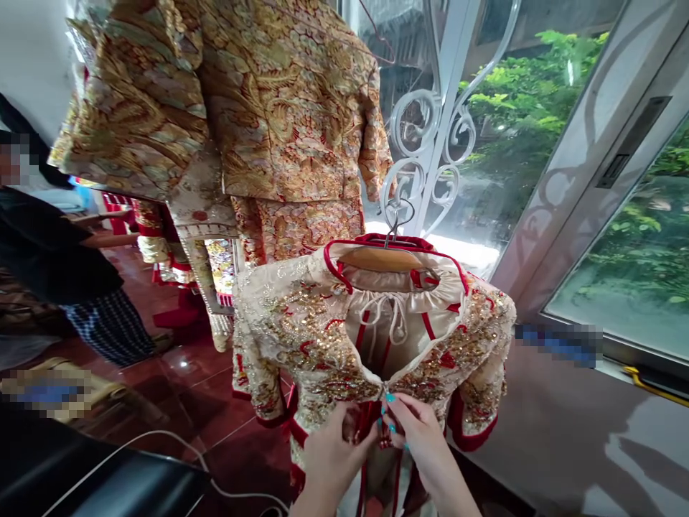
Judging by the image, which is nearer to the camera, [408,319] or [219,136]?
[408,319]

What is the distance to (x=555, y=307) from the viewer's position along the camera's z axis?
0.541 metres

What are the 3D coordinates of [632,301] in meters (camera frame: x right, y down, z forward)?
(0.650, 0.131, 0.430)

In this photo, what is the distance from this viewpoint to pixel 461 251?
1.247m

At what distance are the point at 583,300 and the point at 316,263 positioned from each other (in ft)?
2.184

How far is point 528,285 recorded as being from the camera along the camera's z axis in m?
0.555

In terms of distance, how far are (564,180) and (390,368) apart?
0.611 meters

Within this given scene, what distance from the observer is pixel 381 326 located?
37.7cm

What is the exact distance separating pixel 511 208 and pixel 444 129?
0.367 meters

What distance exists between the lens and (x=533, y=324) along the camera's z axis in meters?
0.605

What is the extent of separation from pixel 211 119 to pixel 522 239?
0.725 meters

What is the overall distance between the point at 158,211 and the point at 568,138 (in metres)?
0.963

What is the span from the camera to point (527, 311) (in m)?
0.591

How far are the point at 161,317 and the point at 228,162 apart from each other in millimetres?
2207

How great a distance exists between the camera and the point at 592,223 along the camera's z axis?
1.356 ft

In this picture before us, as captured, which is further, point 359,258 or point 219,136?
point 219,136

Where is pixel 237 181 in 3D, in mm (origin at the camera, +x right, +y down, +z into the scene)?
(-201, -195, 473)

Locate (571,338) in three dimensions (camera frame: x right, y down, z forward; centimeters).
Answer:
(58.1, 27.5, 51.2)

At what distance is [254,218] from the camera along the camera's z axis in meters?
0.533

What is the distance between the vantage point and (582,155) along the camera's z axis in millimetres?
380
